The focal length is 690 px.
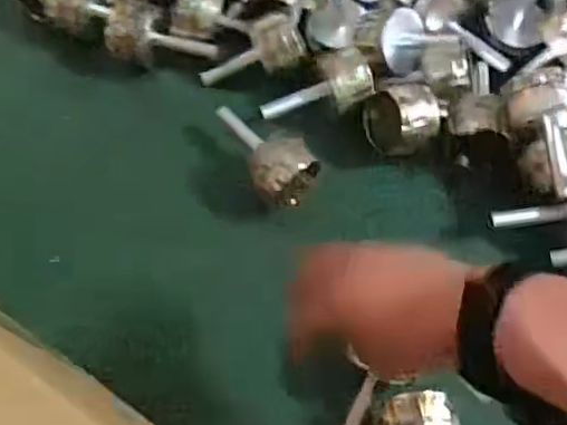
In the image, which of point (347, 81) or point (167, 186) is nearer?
point (347, 81)

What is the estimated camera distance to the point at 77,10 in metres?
0.683

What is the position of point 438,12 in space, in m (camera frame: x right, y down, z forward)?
(0.151, -0.196, 0.665)

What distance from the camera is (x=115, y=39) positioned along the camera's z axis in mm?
653

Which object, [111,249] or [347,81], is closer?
[347,81]

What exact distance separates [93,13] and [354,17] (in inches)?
10.38

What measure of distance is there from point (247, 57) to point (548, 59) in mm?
280

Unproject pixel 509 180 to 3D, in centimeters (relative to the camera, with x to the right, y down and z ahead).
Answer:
(21.5, -3.2, 65.7)

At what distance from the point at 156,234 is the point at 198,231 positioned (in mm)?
42

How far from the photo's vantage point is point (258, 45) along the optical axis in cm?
65.3

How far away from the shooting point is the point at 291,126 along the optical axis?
693 millimetres

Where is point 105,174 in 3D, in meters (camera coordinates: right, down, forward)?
(-0.182, -0.040, 0.706)

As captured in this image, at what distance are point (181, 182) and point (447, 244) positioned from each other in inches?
10.66

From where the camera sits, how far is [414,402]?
1.655ft

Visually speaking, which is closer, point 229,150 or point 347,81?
point 347,81

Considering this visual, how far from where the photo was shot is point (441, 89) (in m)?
0.639

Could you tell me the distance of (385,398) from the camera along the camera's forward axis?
0.519 m

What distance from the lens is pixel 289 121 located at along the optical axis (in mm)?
694

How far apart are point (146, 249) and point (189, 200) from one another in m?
0.064

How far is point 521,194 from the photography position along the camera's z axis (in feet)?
2.133
